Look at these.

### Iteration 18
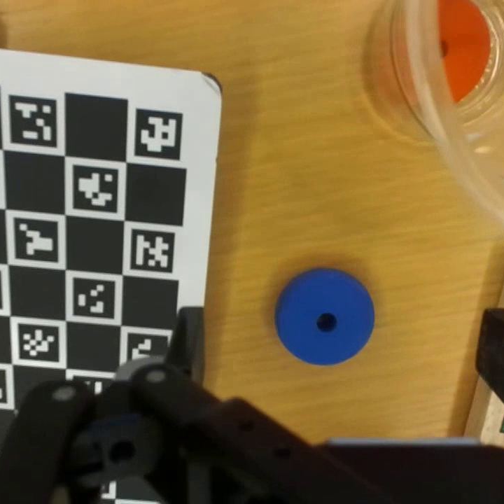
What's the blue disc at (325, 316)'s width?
Approximately 4 centimeters

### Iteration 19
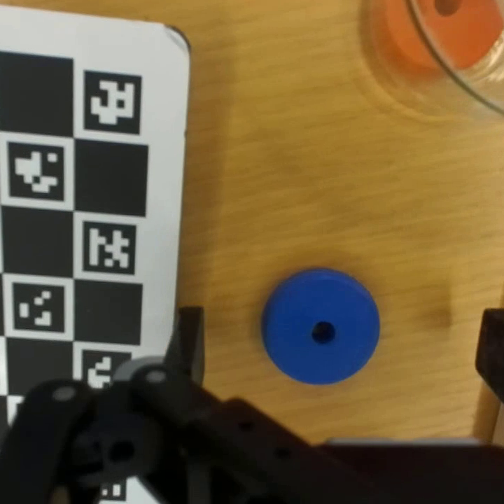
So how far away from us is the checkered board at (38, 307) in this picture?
Approximately 15 centimeters
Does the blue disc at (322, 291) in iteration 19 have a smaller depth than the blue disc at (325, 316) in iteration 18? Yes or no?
Yes
